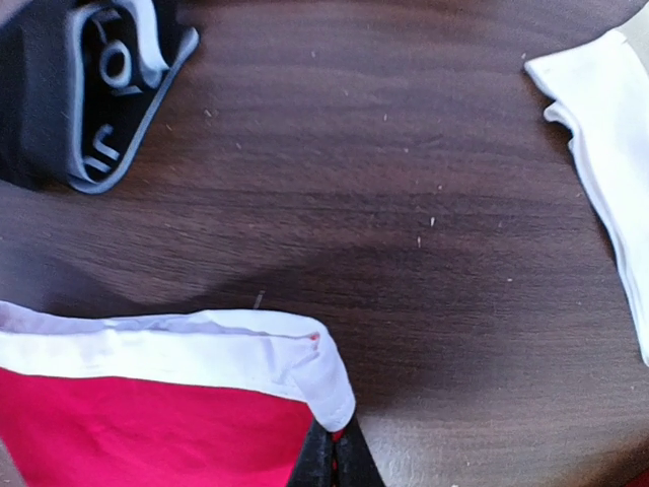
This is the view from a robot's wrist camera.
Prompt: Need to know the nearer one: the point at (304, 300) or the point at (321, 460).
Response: point at (321, 460)

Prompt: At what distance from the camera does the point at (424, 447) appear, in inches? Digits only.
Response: 4.5

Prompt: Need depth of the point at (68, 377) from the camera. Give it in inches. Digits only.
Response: 4.4

